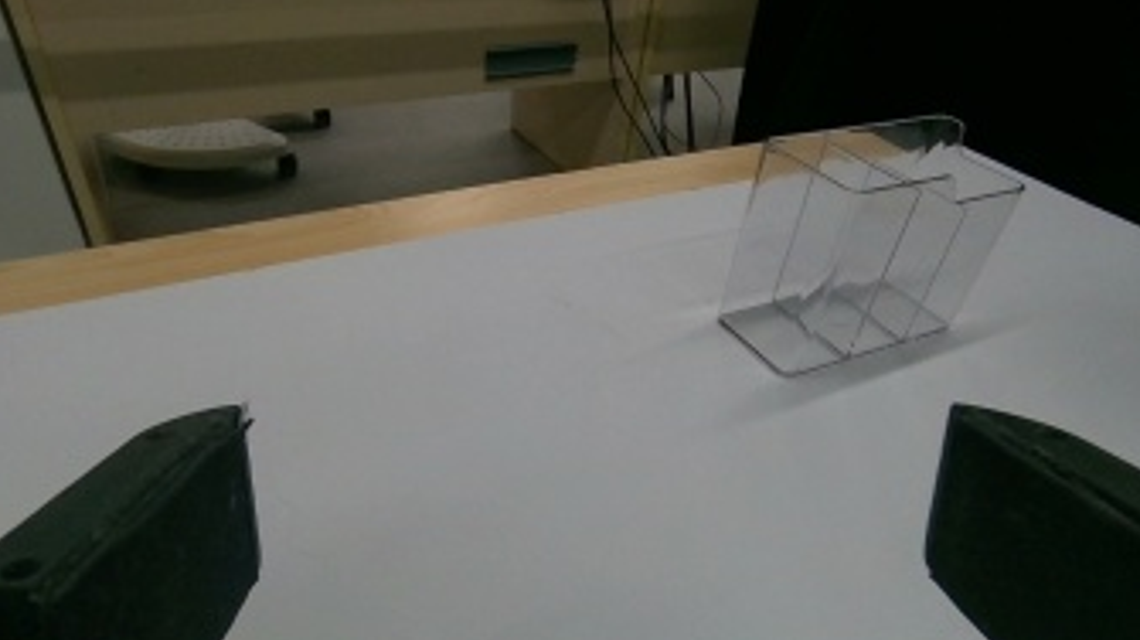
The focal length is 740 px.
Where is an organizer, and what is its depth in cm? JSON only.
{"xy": [876, 212], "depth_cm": 31.6}
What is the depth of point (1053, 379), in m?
0.382
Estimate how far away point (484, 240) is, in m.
0.463
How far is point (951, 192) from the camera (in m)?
0.332
